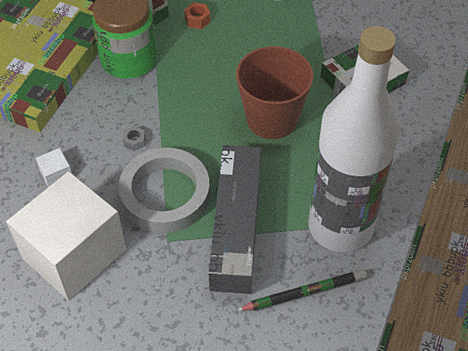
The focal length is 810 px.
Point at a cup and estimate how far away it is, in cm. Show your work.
Pixel: (273, 84)
Opposite edges: (253, 131), (284, 47)
Apparent size = sqrt((284 - 253)^2 + (131 - 47)^2) = 90 px
True size ≈ 11.0 cm
Depth = focal length * true size / apparent size = 810 * 11.0 / 90 = 99.0 cm
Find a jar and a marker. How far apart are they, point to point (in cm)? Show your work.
Jar: pixel (124, 36), depth ≈ 100.1 cm
Marker: pixel (305, 290), depth ≈ 87.8 cm
Gap across the image ≈ 36.5 cm
Depth gap = 100.1 - 87.8 = 12.3 cm
Straight-line distance = sqrt(gap across the image^2 + depth gap^2) = sqrt(36.5^2 + 12.3^2) = 38.5 cm
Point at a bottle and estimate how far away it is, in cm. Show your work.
Pixel: (355, 150)
Opposite edges: (320, 133), (396, 144)
Apparent size = sqrt((396 - 320)^2 + (144 - 133)^2) = 77 px
True size ≈ 7.3 cm
Depth = focal length * true size / apparent size = 810 * 7.3 / 77 = 76.8 cm
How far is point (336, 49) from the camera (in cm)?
110.0
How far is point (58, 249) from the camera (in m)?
0.827
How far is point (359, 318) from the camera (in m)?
0.871
